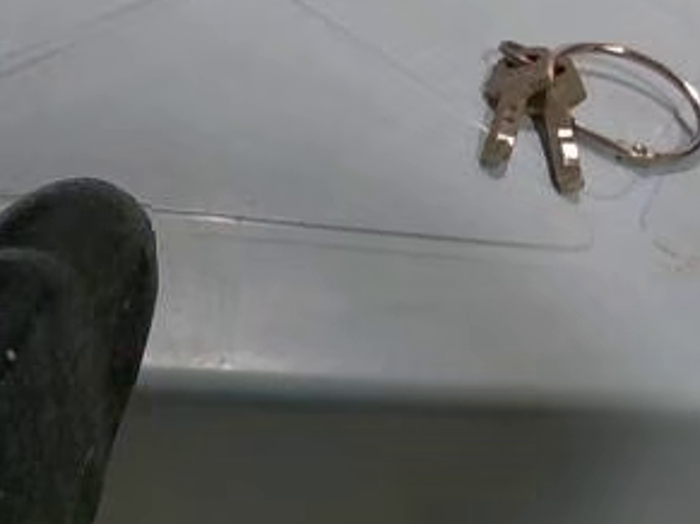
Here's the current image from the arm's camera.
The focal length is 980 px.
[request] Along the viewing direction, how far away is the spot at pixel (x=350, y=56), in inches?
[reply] About 8.9 in.
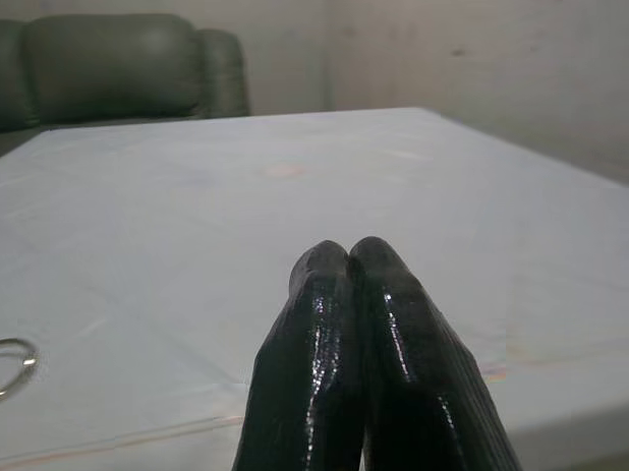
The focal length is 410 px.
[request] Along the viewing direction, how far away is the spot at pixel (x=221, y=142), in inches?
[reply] About 32.5 in.
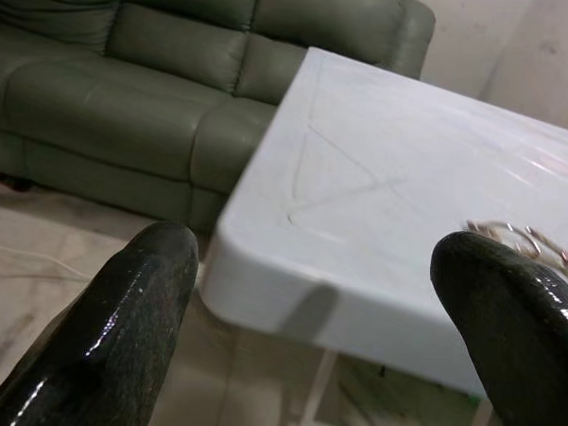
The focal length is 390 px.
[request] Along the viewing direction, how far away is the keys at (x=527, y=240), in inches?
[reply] About 11.2 in.
